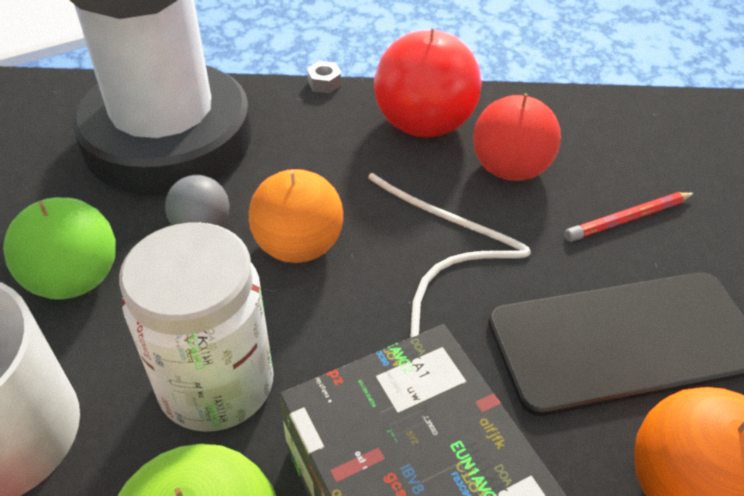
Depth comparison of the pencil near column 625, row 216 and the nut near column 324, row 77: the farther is the nut.
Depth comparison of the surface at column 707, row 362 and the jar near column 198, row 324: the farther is the surface at column 707, row 362.
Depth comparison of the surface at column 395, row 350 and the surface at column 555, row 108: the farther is the surface at column 555, row 108.
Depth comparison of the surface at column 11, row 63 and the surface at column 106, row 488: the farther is the surface at column 11, row 63.
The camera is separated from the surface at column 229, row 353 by 351 mm.
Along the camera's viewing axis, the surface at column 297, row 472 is 385 mm out.
